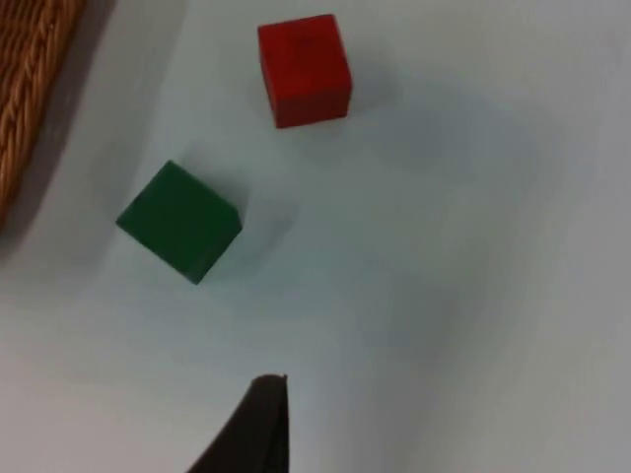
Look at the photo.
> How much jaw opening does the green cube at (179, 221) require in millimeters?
62mm
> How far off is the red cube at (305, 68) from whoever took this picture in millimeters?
366mm
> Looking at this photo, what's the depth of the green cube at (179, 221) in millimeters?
345mm
